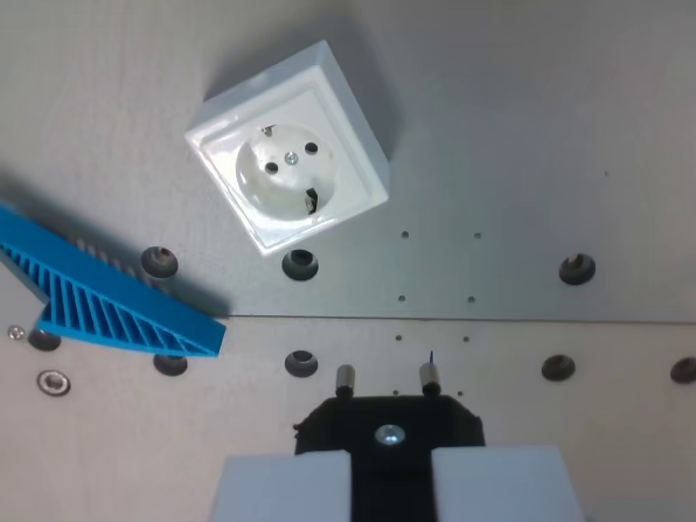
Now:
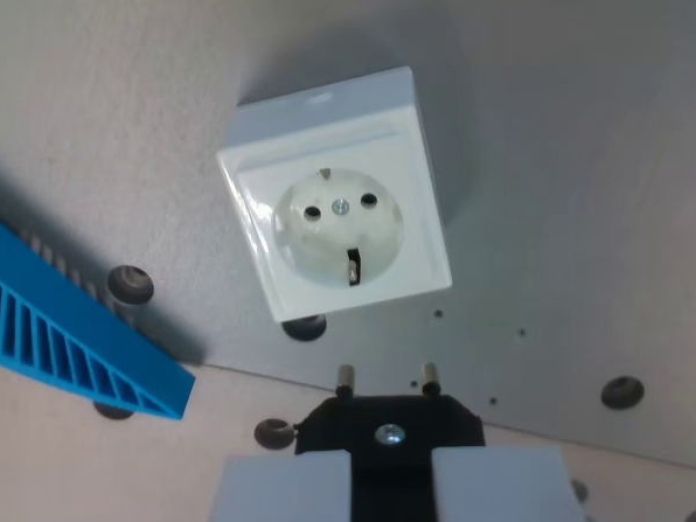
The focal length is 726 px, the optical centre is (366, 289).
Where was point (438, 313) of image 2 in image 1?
[404, 234]
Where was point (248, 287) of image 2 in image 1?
[248, 245]
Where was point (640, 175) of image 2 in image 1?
[532, 82]
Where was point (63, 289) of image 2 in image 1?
[108, 273]
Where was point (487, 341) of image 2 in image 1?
[450, 249]
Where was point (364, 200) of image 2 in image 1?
[308, 149]
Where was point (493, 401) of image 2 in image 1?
[471, 299]
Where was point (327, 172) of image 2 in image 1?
[268, 130]
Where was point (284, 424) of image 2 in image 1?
[309, 356]
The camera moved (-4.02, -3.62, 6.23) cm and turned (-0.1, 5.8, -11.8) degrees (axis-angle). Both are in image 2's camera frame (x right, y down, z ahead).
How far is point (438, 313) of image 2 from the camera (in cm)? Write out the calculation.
In image 1: (404, 234)
Lens distortion: small
Without the rotation = (404, 234) rotated by (0.1, -5.8, 11.8) degrees = (342, 234)
Shift in x = 342 - 438 = -96 px
Pixels from centre = 342 - 366 = -24 px
Depth = (focal length * move right - pixels from centre * move ahead) / shift = (726 * (-4.02) - (-24) * 6.23) / (-96) = (-2918.52 - (-149.52)) / (-96) = -2769 / (-96) = 28.8 cm
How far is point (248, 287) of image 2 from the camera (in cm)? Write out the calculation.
In image 1: (248, 245)
Lens distortion: small
Without the rotation = (248, 245) rotated by (0.1, -5.8, 11.8) degrees = (184, 211)
Shift in y = 211 - 287 = -76 px
Pixels from centre = 211 - 289 = -78 px
Depth = (focal length * move down - pixels from centre * move ahead) / shift = (726 * (-3.62) - (-78) * 6.23) / (-76) = (-2628.12 - (-485.94)) / (-76) = -2142.18 / (-76) = 28.2 cm
